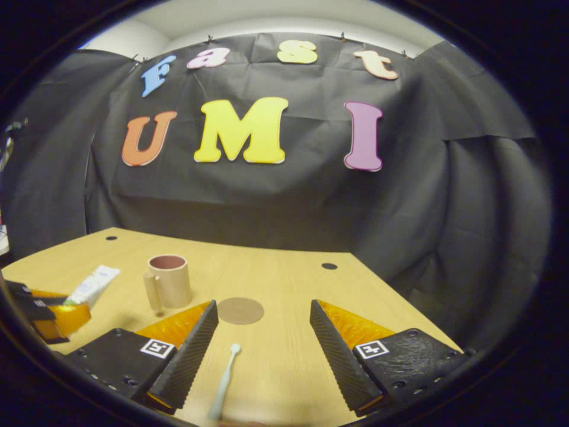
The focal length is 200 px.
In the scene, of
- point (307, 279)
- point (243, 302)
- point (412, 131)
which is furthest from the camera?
point (412, 131)

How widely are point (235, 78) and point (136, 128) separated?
0.574 m

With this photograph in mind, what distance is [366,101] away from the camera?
0.597 m

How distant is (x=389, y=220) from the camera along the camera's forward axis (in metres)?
0.667

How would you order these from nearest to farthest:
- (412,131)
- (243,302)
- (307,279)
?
(243,302) < (307,279) < (412,131)

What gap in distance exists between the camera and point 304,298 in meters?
0.393

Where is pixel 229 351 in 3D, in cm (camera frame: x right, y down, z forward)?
(-7.6, 23.2, 20.1)

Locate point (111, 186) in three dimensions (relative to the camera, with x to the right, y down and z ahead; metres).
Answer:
(-0.891, -0.171, 0.672)

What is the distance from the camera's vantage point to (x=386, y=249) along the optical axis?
2.243 feet

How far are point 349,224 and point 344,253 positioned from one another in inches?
5.52

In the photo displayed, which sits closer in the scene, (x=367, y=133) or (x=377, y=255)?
(x=367, y=133)

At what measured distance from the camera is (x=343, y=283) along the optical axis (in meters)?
0.475

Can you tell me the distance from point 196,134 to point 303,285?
2.432 feet

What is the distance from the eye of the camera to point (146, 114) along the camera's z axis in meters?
0.661

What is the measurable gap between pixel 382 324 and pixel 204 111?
0.994m

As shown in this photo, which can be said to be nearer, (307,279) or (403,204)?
(307,279)

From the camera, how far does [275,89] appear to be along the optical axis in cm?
64.2

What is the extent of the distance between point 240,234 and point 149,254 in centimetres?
35.4

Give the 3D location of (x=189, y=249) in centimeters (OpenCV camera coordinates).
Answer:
(-33.6, 14.7, 60.4)

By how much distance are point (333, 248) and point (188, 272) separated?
533 mm

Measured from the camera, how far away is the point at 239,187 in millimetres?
675

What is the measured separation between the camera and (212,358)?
0.588 feet
